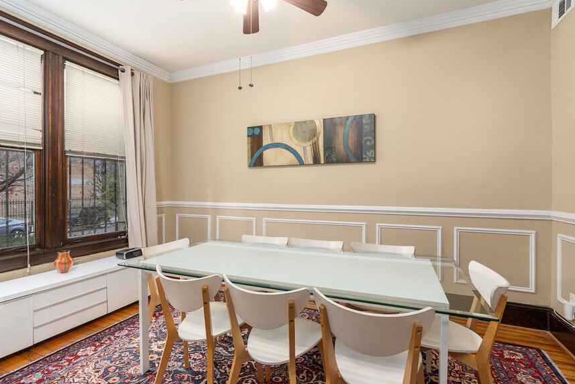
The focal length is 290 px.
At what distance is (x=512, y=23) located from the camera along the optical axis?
2.59 metres

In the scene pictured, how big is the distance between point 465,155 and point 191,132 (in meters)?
3.32

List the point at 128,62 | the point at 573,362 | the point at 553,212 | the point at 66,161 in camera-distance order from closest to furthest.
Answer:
the point at 573,362
the point at 553,212
the point at 66,161
the point at 128,62

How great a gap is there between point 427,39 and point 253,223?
274cm

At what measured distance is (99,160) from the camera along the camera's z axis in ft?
10.6

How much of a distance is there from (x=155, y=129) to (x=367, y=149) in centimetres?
281

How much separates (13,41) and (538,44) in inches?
179

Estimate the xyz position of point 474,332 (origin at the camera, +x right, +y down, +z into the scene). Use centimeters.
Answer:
(105, 79, 162)

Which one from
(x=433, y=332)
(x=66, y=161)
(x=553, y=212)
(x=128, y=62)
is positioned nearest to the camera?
(x=433, y=332)

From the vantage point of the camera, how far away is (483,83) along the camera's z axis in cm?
268

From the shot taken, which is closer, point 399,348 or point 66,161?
point 399,348

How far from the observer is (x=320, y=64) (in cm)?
328

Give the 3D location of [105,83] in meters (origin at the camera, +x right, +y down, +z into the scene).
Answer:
(-2.08, -1.24, 3.28)

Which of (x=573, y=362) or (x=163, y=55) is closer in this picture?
(x=573, y=362)

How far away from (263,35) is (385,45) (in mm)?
1287

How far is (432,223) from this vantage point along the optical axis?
2853 millimetres

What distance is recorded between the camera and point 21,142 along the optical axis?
2536mm

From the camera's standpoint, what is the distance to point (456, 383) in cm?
186

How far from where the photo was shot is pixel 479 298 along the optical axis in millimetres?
1301

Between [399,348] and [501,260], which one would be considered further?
[501,260]

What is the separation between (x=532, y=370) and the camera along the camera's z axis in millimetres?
1981

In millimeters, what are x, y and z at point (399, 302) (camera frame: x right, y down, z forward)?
(480, 476, 1243)

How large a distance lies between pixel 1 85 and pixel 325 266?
3038mm
